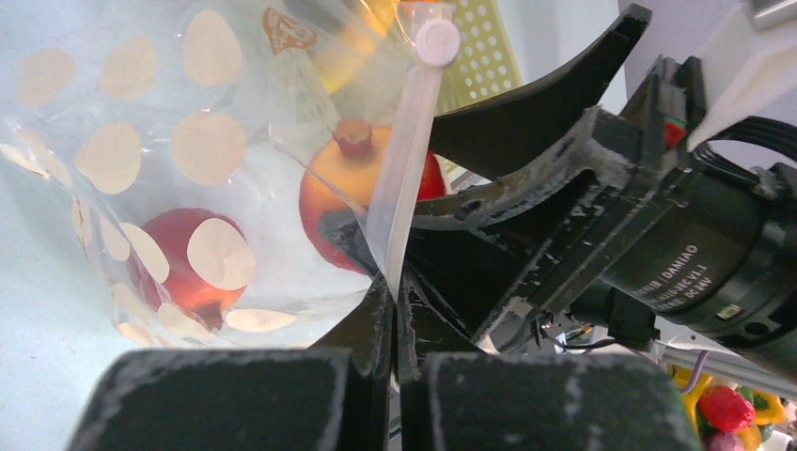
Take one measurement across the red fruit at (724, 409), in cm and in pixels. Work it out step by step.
Physical span ≈ 7.9 cm
Edges: (712, 425), (739, 393)
Span in the image = √((739 − 712)² + (425 − 393)²) = 42 px
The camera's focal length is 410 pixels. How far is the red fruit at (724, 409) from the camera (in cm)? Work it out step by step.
Depth = focal length × physical span ÷ span in the image = 410 × 7.9 ÷ 42 = 77.1 cm
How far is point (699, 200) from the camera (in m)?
0.126
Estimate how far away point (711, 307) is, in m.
0.131
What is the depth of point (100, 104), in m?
0.285
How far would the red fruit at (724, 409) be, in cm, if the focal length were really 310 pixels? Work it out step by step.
Depth = focal length × physical span ÷ span in the image = 310 × 7.9 ÷ 42 = 58.3 cm
